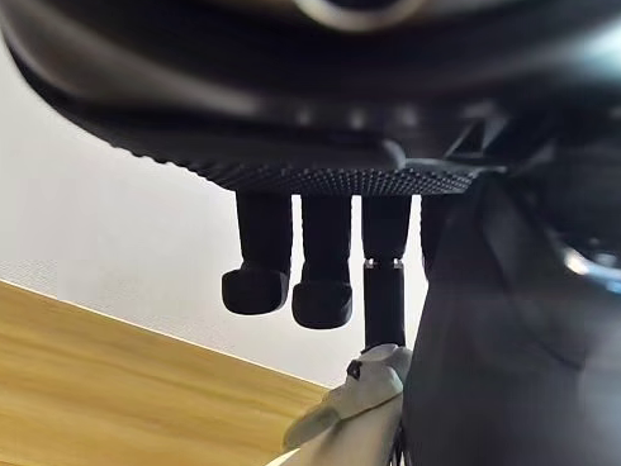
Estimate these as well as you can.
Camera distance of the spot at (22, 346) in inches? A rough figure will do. 6 in
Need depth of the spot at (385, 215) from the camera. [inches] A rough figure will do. 5 in
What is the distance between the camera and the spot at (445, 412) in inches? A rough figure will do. 2 in
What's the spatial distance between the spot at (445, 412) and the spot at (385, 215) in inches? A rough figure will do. 3 in
